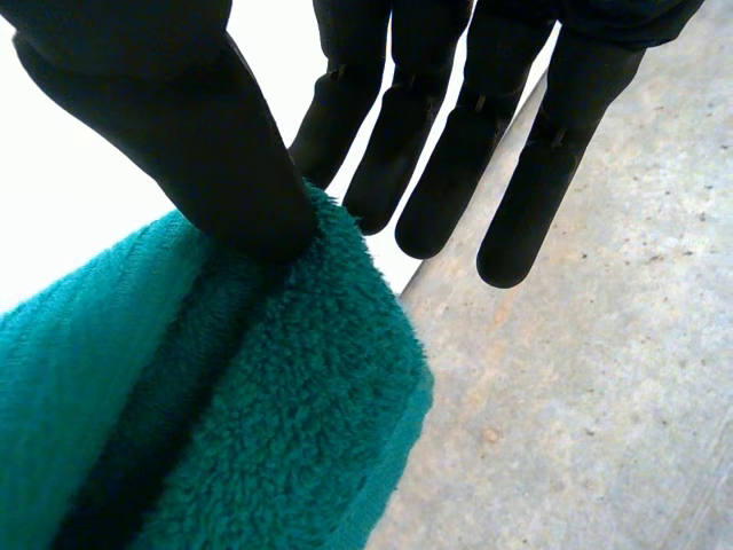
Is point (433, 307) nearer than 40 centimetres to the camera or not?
Nope
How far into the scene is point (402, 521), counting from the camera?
Close to 71.1 centimetres.
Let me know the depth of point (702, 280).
That's 63.7 centimetres.
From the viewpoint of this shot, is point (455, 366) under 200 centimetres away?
Yep
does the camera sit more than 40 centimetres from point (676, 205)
Yep
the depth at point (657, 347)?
62.7 centimetres or so.
